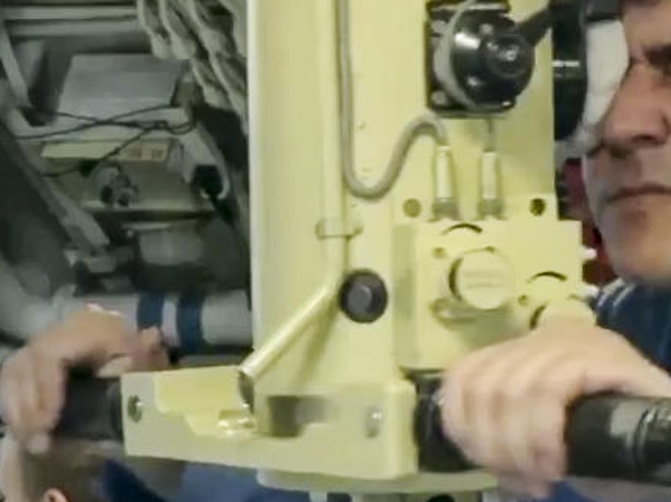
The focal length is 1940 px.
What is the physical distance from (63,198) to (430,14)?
11.5 feet

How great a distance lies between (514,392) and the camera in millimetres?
1250

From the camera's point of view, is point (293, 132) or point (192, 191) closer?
point (293, 132)

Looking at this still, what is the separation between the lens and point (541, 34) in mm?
1440

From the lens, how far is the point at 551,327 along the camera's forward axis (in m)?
1.33

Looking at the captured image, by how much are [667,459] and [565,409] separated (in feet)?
0.27

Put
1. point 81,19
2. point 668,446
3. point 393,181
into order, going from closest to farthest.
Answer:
1. point 668,446
2. point 393,181
3. point 81,19

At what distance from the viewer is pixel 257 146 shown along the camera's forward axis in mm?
1518

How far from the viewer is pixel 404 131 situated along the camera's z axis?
139 centimetres

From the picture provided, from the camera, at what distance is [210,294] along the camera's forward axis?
4.63m

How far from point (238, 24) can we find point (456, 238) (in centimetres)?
275

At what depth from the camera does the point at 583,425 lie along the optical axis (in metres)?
1.21

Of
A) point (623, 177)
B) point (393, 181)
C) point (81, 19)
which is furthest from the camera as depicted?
point (81, 19)

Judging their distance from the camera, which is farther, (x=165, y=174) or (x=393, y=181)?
(x=165, y=174)

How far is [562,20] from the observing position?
1.49 meters

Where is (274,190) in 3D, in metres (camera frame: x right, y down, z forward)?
(-0.05, -0.05, 1.48)

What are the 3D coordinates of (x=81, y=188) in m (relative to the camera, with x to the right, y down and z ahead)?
(-0.62, -0.15, 4.82)

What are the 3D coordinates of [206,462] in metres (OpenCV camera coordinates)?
(-0.10, 0.16, 1.52)

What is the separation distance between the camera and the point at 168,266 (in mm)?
4835

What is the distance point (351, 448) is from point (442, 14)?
319mm

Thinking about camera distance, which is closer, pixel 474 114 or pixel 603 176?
pixel 474 114

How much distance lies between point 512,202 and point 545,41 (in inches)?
5.1

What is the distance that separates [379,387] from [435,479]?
85mm
